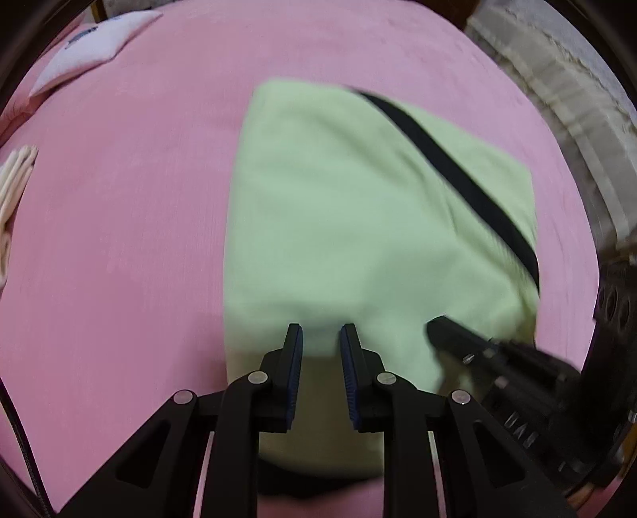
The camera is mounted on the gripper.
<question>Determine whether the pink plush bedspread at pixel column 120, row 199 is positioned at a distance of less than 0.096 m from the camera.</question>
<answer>Nope.</answer>
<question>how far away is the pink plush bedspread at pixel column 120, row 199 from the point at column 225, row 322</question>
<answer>0.140 m.</answer>
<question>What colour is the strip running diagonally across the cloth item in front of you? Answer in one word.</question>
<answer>Black</answer>
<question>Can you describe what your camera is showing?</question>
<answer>Your black gripper is held over a pale green cloth item with a black strip, lying on a pink fabric surface, with a small white cushion-like item at the upper left.</answer>
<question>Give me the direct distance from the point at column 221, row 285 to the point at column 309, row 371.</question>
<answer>0.073 m.</answer>
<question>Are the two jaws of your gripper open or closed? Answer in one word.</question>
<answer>Open</answer>
